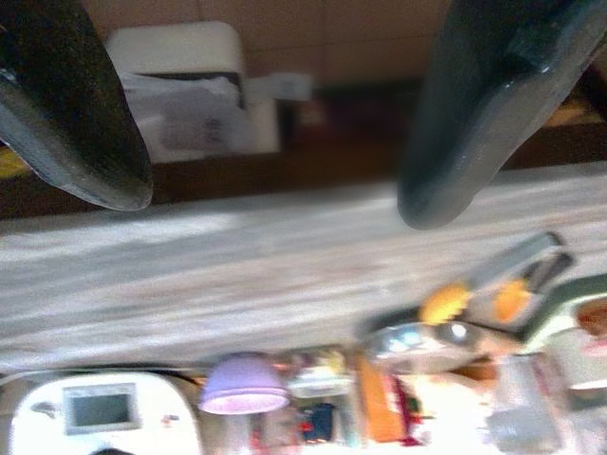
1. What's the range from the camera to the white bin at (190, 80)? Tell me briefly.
I'd say 727 mm.
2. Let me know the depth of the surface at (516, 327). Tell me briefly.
That's 646 mm.
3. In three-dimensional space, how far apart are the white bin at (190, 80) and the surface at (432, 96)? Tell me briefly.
roughly 735 mm
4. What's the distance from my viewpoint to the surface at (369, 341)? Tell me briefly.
Estimated at 540 mm.
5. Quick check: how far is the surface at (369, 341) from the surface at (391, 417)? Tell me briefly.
About 144 mm apart.
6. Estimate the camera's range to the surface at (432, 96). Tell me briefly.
The surface at (432, 96) sits about 77 mm away.
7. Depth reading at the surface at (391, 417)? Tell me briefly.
Somewhere near 586 mm.
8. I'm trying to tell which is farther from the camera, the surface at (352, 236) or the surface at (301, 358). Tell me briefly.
The surface at (301, 358) is deeper.
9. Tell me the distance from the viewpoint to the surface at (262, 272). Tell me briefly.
About 380 mm from the camera.
